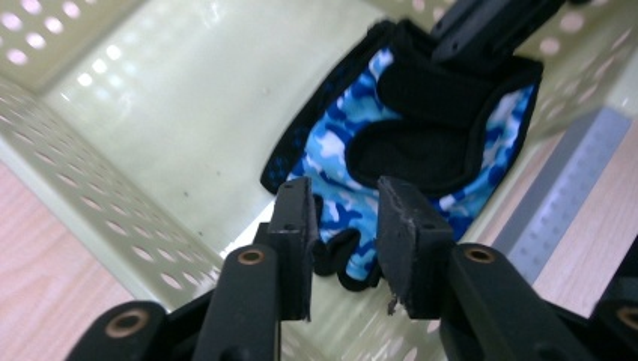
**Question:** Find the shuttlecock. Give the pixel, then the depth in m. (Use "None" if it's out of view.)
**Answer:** None

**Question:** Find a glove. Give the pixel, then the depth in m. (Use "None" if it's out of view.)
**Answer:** 354,151, 0.147 m

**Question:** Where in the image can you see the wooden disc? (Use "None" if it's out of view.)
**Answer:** None

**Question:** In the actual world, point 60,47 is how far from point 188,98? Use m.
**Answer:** 0.094 m.

